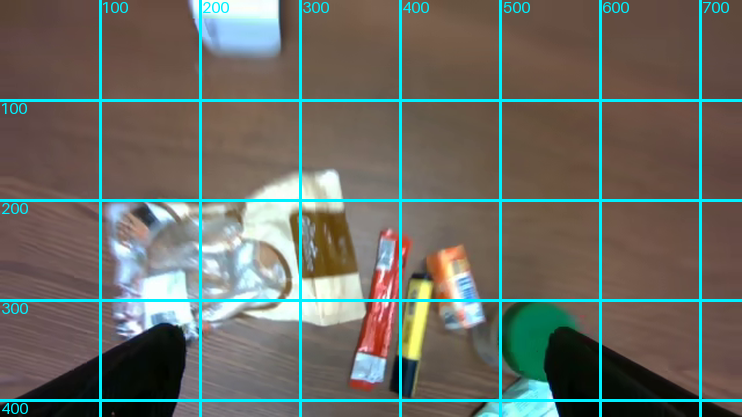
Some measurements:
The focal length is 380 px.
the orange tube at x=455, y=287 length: 7 centimeters
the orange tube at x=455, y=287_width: 4 centimeters
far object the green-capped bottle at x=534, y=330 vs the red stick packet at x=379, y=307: The red stick packet
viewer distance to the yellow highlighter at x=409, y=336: 36 centimeters
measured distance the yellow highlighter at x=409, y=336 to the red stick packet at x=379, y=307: 4 centimeters
